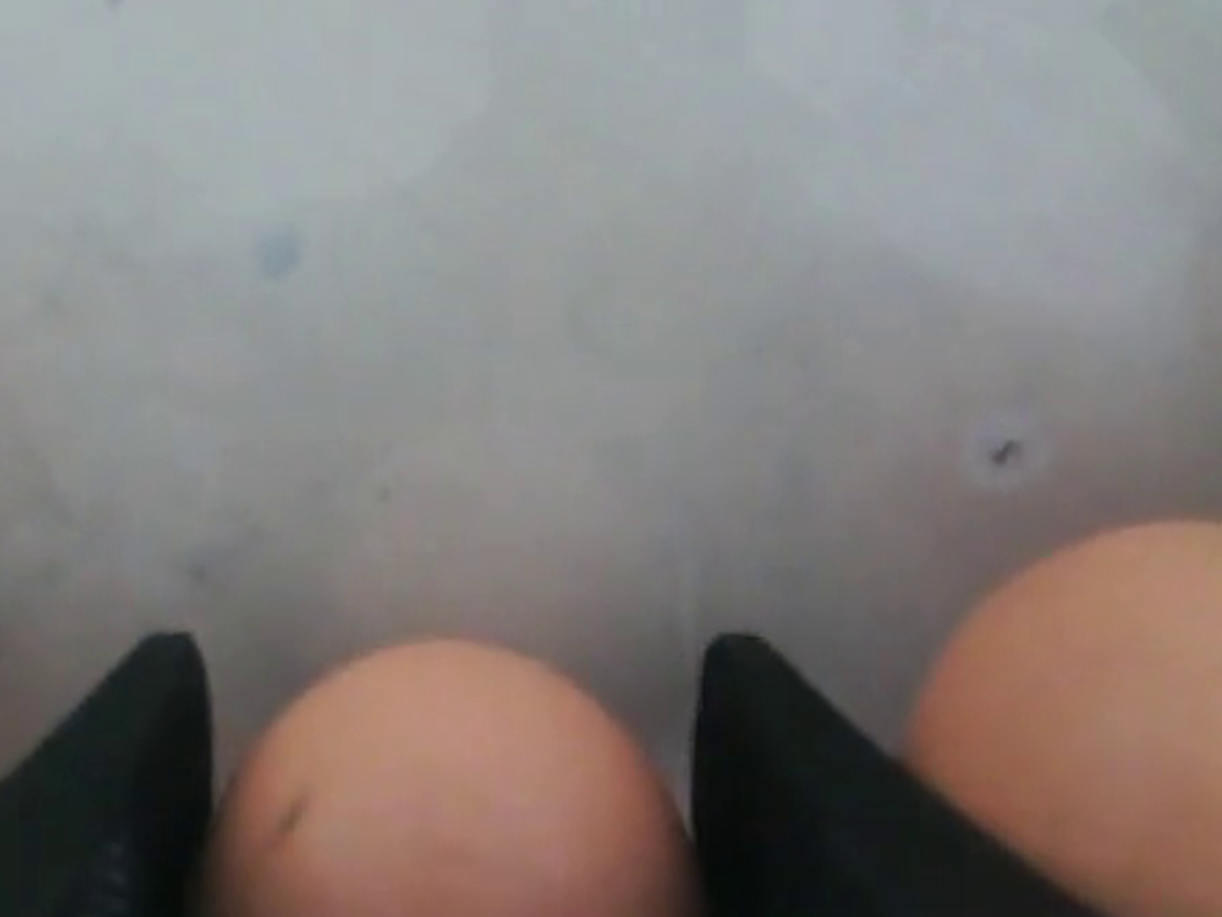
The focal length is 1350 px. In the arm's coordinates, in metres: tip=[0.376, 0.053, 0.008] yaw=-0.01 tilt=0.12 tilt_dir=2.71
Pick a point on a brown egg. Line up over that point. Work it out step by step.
Brown egg: at (454, 890)
Spot straight below the gripper: (470, 729)
Error right in the picture: about 0.001 m
Error up in the picture: about 0.007 m, after correcting for the viewing angle (in raw pixels, the point is below the landing spot)
Picture right, in the arm's axes = (cos(yaw), sin(yaw)) = (cos(-0.01), sin(-0.01)) = (1.000, -0.010)
Picture up, in the arm's axes = (-sin(yaw), cos(yaw)) = (0.010, 1.000)
Move = error right * picture right + error up * picture up = 0.001 * (1.000, -0.010) + 0.007 * (0.010, 1.000) = (0.001, 0.007) m
Goal = tip + move = (0.376, 0.053) + (0.001, 0.007) = (0.377, 0.060) m
Distance to move = sqrt(0.001^2 + 0.007^2) = 0.007 m
Lined up before moving (within 0.02 m)? 0.007 < 0.02, so yes
